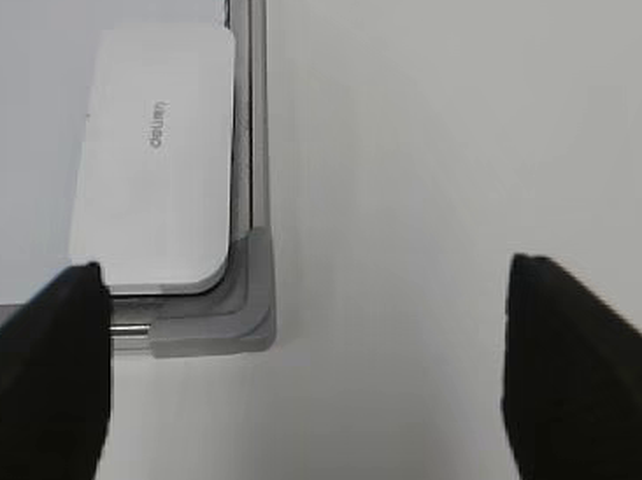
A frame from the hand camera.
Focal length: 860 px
> Measure the straight-line distance from the spot at (109, 363) to the eraser near (156, 156).
24 cm
> The eraser near (156, 156) — depth?
35 cm
> From this vantage point, how far off is the spot at (2, 177)?
38 cm
> So how far is the spot at (2, 177) from the spot at (479, 219)?
21 cm
